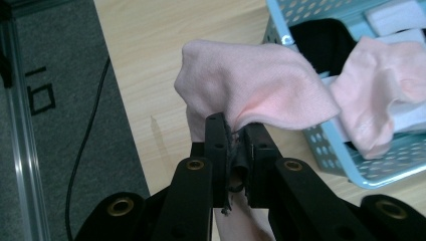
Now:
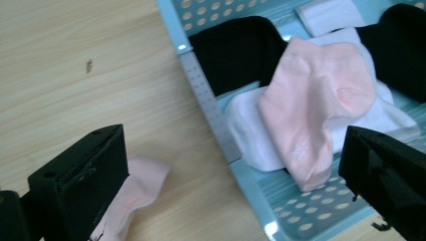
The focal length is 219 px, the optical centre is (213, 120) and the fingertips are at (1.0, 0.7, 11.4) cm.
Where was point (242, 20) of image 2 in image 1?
[317, 21]
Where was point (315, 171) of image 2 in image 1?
[377, 143]
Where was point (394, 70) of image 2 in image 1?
out of view
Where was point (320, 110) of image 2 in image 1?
[384, 96]
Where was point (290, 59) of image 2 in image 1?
[359, 54]
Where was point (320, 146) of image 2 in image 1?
[382, 124]
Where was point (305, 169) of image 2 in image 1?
[369, 141]
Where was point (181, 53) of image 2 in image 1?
[287, 44]
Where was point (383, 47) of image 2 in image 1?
out of view
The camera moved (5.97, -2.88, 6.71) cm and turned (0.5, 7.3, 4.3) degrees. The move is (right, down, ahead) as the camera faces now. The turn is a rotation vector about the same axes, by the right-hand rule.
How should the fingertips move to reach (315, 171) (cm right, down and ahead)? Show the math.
In image 1: (377, 143)
Lens distortion: small
With the camera's turn undone = (377, 143) rotated by (-0.5, -7.3, -4.3) degrees = (338, 133)
Shift in y = 133 - 171 = -38 px
Pixels from centre = 133 - 120 = 13 px
Depth = (focal length * move down - pixels from centre * move ahead) / shift = (219 * (-2.88) - 13 * 6.71) / (-38) = (-630.72 - 87.23) / (-38) = -717.95 / (-38) = 18.9 cm
Right of the camera ≈ 9.0 cm
Down from the camera ≈ 4.4 cm
Offset = (right, down, depth) - fingertips = (9.0, 4.4, 18.9) - (1.0, 0.7, 11.4) = (8.0, 3.7, 7.5) cm
Between the fingers? no
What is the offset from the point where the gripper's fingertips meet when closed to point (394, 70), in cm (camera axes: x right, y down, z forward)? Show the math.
In image 1: out of view, so can't triangulate
Depth ≈ 22.7 cm
Right of the camera ≈ 19.0 cm
Down from the camera ≈ -5.2 cm
Offset = (right, down, depth) - fingertips = (19.0, -5.2, 22.7) - (1.0, 0.7, 11.4) = (18.0, -5.9, 11.3) cm
Between the fingers? no
